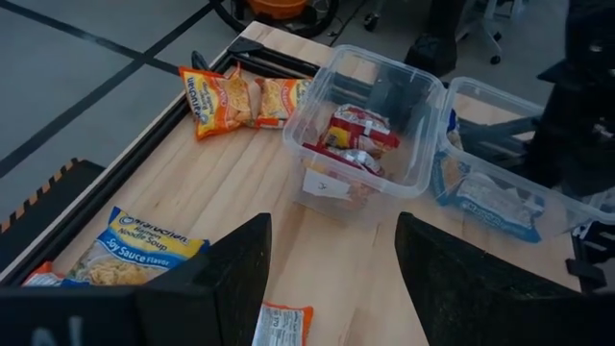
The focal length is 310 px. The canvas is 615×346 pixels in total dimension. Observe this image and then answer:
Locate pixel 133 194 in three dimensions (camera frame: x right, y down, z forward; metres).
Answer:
(-0.266, 0.028, 0.467)

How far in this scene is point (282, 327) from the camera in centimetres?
37.0

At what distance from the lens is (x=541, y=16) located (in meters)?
3.09

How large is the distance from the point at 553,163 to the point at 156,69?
6.669ft

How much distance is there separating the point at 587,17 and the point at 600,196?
0.764 feet

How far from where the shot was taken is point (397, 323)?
1.375 ft

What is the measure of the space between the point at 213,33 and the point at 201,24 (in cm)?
13.8

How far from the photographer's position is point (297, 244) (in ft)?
1.51

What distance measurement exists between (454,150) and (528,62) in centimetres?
279.9

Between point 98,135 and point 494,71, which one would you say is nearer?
point 98,135

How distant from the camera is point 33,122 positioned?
1.53 m

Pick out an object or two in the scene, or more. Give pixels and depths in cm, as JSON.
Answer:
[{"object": "blue-and-yellow packet", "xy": [135, 253], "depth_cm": 37.1}]

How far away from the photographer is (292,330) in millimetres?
372

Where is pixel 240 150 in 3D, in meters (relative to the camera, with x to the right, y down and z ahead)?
(-0.120, -0.045, 0.545)

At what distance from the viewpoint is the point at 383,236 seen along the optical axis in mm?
491

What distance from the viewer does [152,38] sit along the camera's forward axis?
2.05 meters

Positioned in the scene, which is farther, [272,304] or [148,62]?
[148,62]

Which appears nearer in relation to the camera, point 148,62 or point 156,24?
point 148,62
